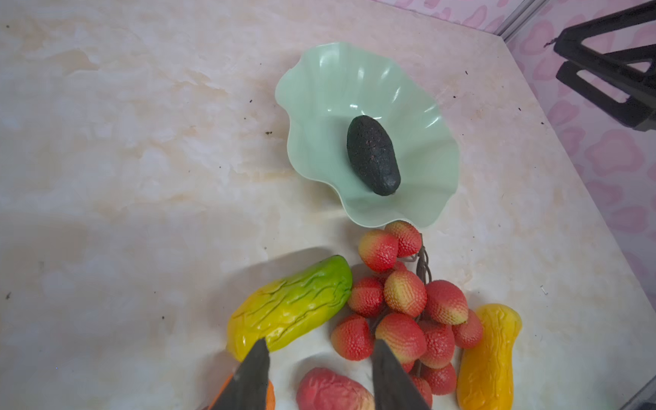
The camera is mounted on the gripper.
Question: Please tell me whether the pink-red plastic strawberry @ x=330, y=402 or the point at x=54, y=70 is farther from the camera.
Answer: The point at x=54, y=70

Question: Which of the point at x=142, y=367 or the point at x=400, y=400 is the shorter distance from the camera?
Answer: The point at x=400, y=400

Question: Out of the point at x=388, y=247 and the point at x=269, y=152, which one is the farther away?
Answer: The point at x=269, y=152

